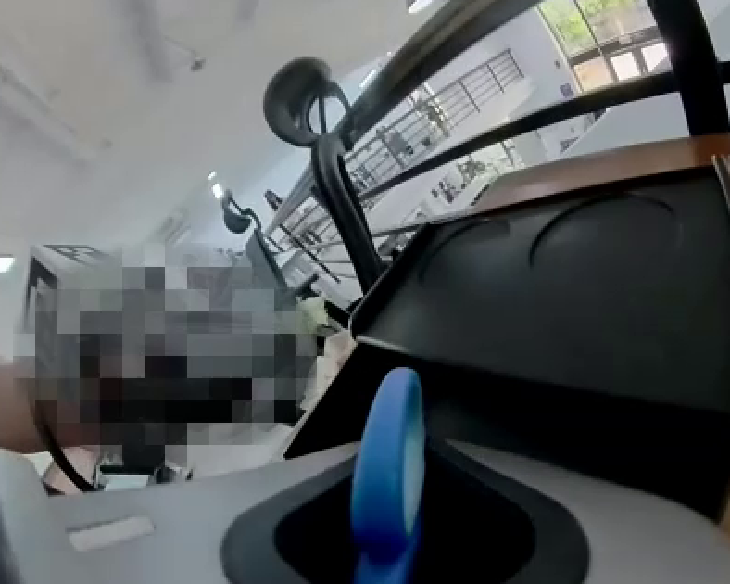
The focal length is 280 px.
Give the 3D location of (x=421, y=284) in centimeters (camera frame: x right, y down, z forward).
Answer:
(4.5, -0.6, 22.0)

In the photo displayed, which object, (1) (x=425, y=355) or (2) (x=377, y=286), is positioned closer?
(1) (x=425, y=355)

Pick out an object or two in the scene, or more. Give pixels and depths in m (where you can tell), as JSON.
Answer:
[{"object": "blue-handled scissors", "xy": [384, 488]}, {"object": "black rectangular container", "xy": [588, 304], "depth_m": 0.100}]

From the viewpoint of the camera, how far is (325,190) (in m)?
0.410

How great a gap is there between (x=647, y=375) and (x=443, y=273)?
154mm

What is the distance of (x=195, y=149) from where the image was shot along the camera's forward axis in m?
3.641

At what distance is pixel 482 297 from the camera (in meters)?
0.157

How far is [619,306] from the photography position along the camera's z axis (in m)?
0.087

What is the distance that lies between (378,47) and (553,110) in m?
5.425

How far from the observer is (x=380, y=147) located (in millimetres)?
5187

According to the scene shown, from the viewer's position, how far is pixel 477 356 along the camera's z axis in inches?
5.16

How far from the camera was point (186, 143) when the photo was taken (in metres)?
3.503

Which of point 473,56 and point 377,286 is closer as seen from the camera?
point 377,286

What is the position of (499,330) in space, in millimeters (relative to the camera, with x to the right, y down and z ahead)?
(68, 20, 132)

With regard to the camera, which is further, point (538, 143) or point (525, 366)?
point (538, 143)

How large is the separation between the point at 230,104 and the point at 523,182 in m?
4.632

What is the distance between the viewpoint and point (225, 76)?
10.867ft

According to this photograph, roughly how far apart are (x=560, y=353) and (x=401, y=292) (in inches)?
5.92
